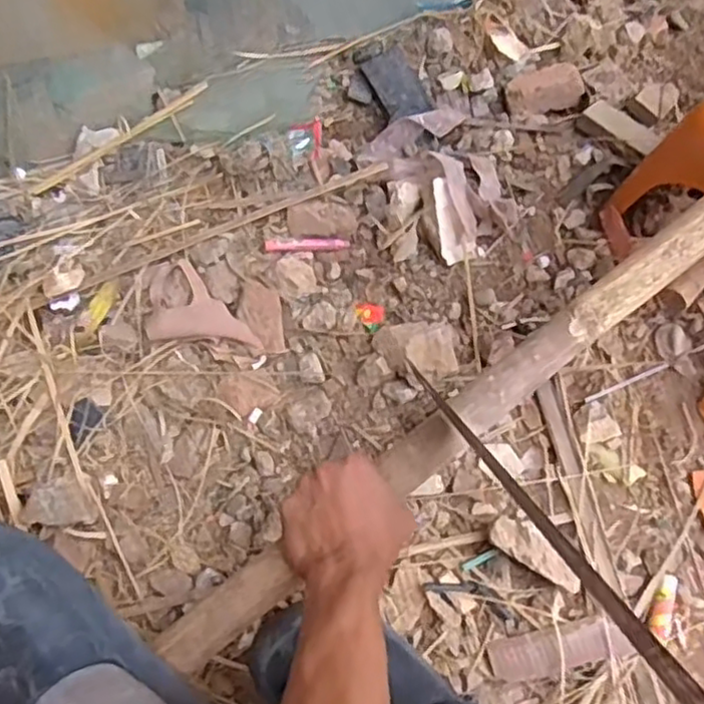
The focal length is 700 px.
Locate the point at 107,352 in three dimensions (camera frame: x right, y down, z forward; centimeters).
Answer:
(-26.1, 0.1, 74.7)

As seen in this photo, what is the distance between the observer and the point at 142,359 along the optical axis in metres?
0.749

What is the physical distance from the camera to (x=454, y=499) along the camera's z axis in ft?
2.339

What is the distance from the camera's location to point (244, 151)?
2.646ft

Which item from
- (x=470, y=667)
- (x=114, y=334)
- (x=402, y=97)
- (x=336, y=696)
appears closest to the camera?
(x=336, y=696)

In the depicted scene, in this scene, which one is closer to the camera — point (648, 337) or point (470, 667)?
point (470, 667)

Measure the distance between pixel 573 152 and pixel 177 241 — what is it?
0.482 m

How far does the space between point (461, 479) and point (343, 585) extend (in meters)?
0.275

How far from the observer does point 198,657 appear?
0.545 meters

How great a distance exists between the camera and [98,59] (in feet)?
2.697

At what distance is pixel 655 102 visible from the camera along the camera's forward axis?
2.771 ft

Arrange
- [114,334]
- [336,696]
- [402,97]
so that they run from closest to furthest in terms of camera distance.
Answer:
[336,696] → [114,334] → [402,97]

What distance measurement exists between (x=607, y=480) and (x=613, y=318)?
21.8 centimetres

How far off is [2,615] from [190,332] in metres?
0.344

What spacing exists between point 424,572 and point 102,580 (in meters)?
0.308

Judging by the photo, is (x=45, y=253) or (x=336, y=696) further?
(x=45, y=253)

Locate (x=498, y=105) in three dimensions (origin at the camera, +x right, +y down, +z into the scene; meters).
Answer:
(0.189, -0.317, 0.901)

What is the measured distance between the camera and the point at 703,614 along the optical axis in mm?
675

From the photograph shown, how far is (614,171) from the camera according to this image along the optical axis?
829 millimetres

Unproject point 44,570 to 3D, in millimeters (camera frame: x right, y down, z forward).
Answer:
(-219, 155, 498)

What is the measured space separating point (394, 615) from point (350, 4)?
0.748 meters

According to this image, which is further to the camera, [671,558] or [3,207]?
[3,207]

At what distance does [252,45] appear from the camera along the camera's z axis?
895 millimetres
